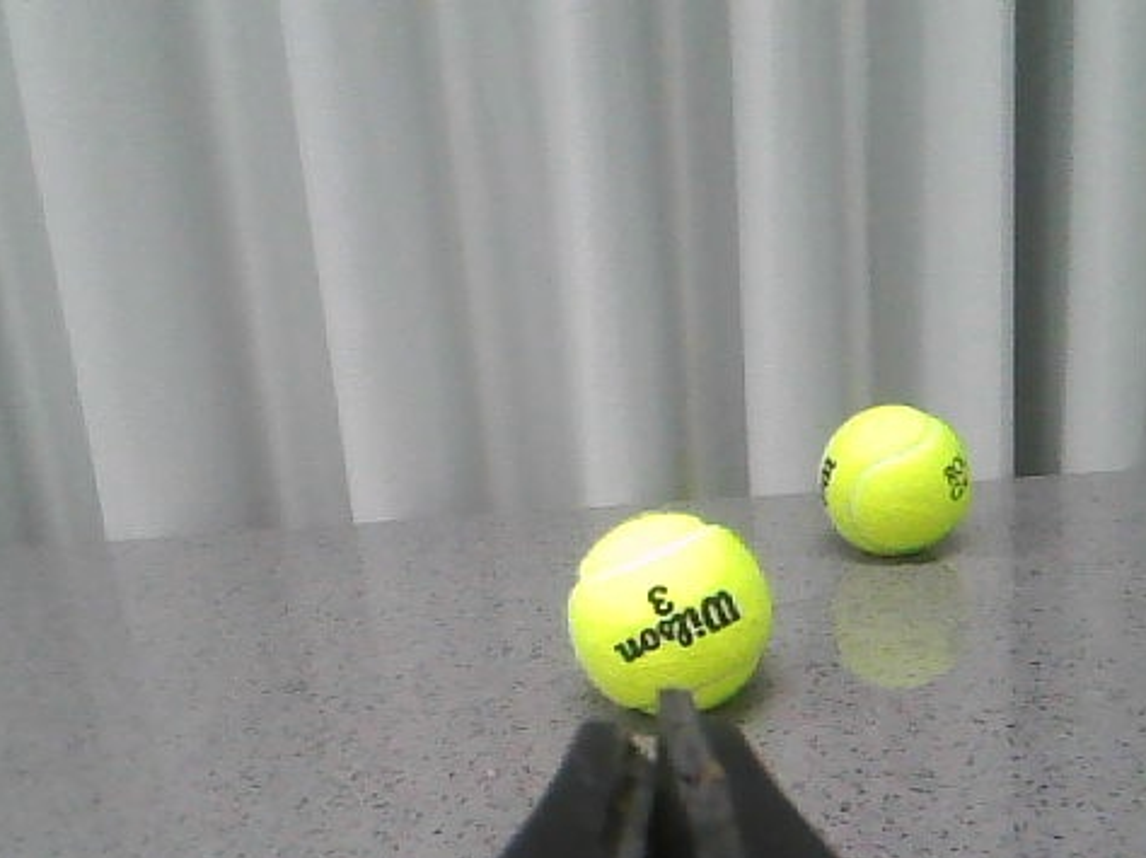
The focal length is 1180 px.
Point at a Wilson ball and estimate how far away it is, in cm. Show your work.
Pixel: (668, 610)
Edge pixels: (569, 611), (772, 611)
Span in the image = 772 - 569 = 203 px
True span ~ 6.7 cm
Distance from the camera = focal length * true span / span in the image = 1180 * 6.7 / 203 = 38.9 cm
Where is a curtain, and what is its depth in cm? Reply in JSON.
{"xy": [433, 240], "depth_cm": 66.6}
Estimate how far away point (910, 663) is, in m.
0.429
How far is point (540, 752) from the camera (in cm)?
38.5
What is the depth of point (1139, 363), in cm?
65.8
